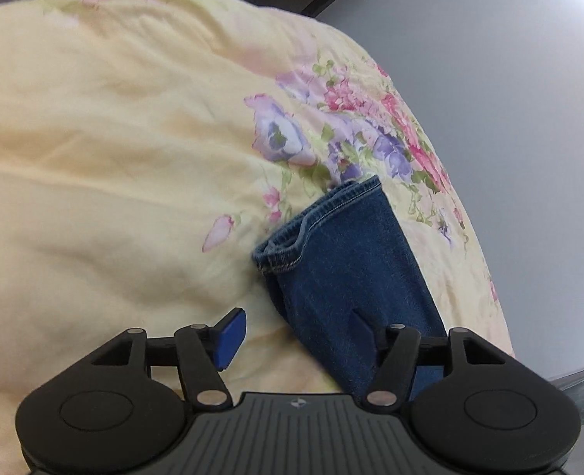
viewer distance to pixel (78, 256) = 10.5 cm
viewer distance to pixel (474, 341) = 7.9 cm
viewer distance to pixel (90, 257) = 11.1 cm
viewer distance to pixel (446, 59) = 136.0 cm
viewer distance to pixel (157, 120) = 15.8 cm
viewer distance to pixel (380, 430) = 4.8 cm
